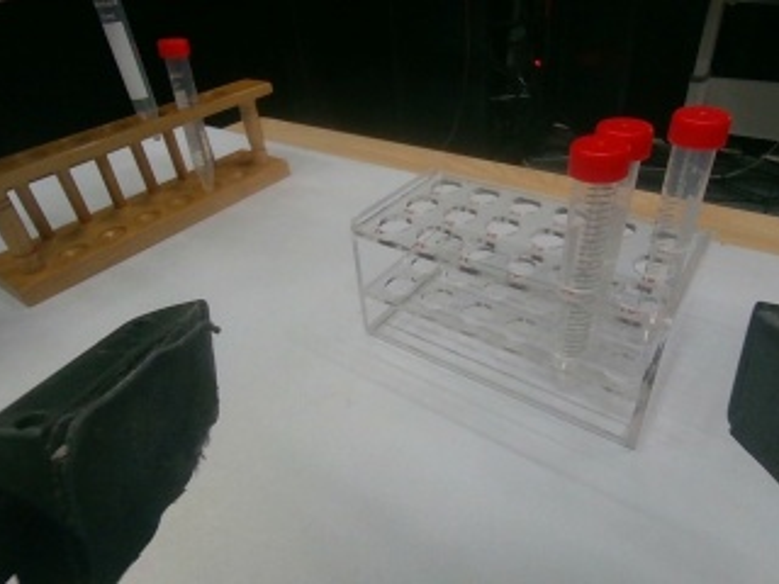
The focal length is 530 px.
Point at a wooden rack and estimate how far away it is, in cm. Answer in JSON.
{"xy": [52, 261], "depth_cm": 37.0}
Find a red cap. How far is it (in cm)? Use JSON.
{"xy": [699, 125], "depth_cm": 19.8}
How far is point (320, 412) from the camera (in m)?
0.261
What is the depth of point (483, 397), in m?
0.262
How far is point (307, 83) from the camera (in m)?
1.587
